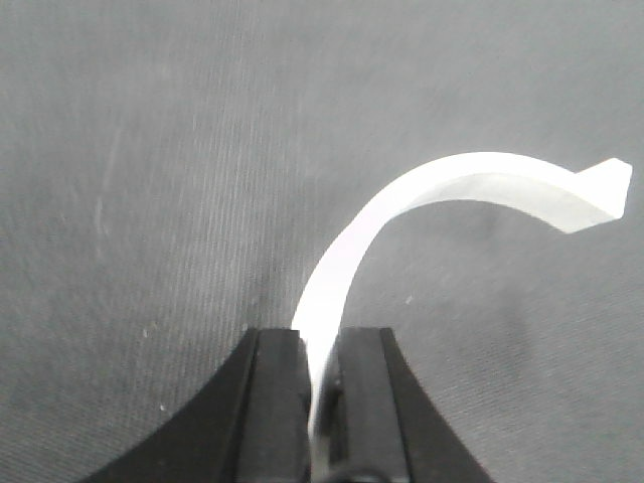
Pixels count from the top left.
At what distance from the camera does pixel (340, 297) appear? Measure in centimeters. Round it. Digits only. 13
From the camera's point of view, is pixel (615, 58) or pixel (454, 179) farther away? pixel (615, 58)
In this picture, how far from the camera is pixel (149, 105)? Measure in centimeters. Round it. Digits only. 26
i need the depth for pixel (150, 428)
Measure in centimeters. Round it. Digits only. 18
How far back from the lens is pixel (295, 421)? Measure in centimeters. Round it. Digits only. 8
Between pixel (150, 428) and pixel (295, 421), how far is it? Measure in centimeters. Round it. Digits only. 12
